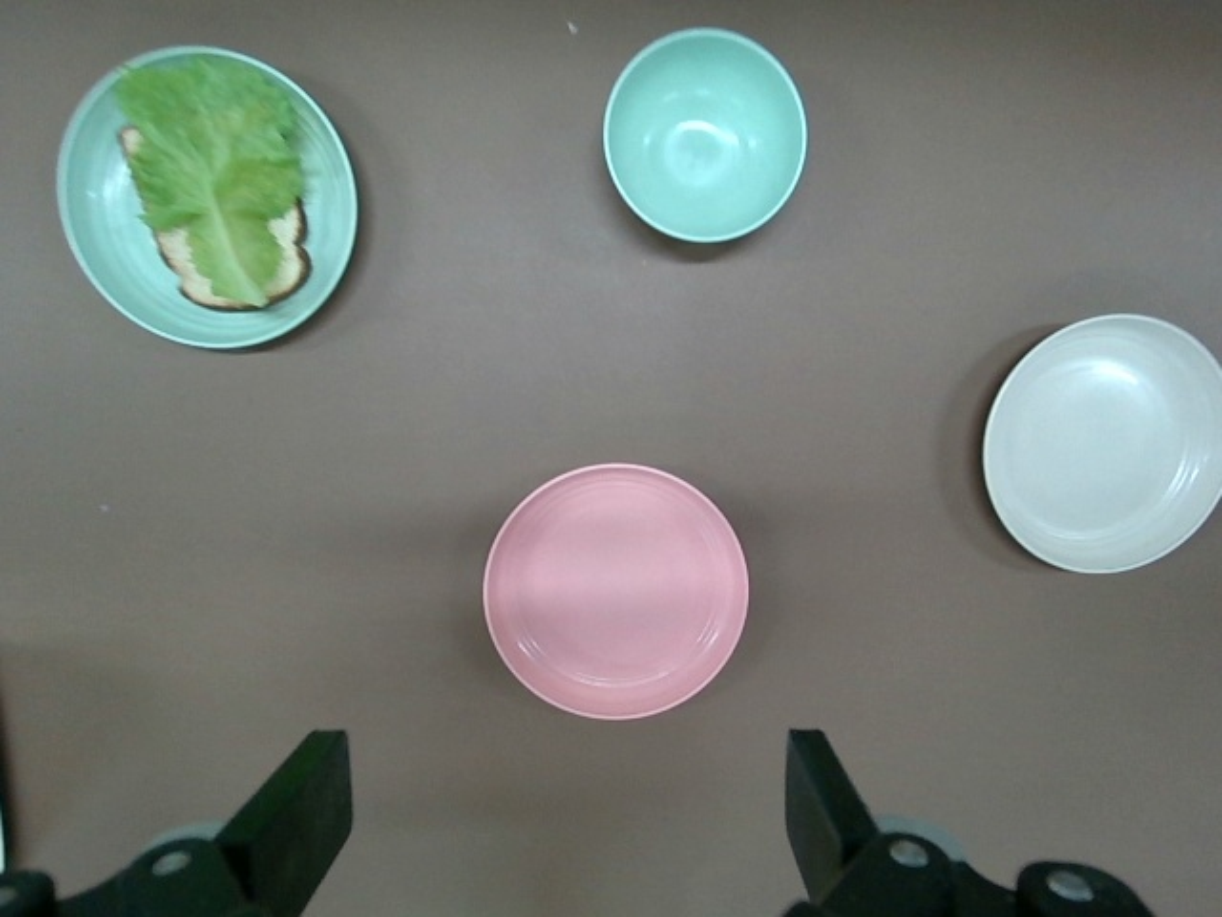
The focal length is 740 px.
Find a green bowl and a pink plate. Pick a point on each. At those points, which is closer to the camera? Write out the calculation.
Green bowl: pixel (705, 134), depth ≈ 52.1 cm
Pink plate: pixel (615, 591), depth ≈ 57.4 cm
Comparison: 52.1 < 57.4
Closer: green bowl
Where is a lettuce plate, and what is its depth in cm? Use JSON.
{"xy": [207, 197], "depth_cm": 49.3}
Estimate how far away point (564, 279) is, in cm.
54.4
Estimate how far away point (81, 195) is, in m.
0.511
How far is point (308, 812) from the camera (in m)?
0.130
